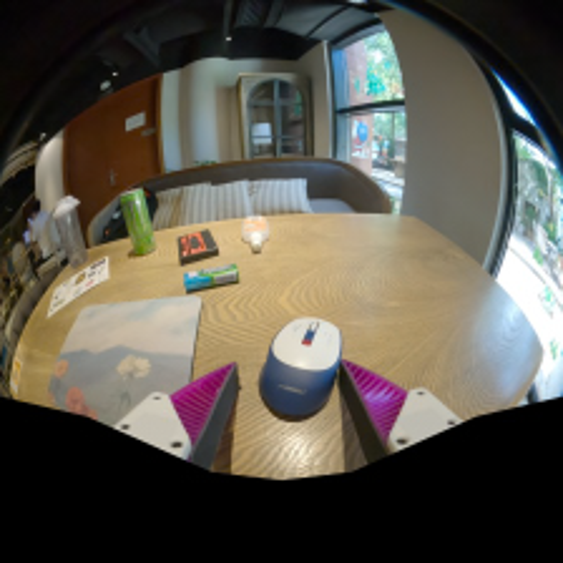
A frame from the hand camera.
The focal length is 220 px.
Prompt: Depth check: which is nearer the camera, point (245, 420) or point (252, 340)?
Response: Point (245, 420).

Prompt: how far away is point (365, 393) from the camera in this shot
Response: 10.6 cm.

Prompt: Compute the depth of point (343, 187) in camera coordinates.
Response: 132.6 cm.

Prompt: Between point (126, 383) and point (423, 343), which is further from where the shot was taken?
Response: Point (423, 343).

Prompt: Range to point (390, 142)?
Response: 133.3 cm.

